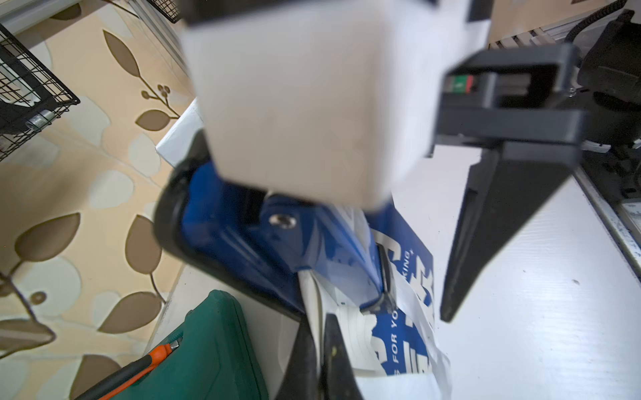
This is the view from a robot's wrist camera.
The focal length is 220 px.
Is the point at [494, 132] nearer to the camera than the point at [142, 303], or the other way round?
the point at [494, 132]
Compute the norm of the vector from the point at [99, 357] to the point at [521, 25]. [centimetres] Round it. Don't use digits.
one hundred three centimetres
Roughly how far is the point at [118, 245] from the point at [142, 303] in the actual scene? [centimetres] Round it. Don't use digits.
twelve centimetres
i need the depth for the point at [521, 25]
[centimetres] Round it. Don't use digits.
forty-nine centimetres
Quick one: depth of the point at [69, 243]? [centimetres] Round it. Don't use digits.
thirty-seven centimetres
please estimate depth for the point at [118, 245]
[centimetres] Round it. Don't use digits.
forty-three centimetres
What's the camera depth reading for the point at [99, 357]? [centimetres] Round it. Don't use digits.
thirty-eight centimetres
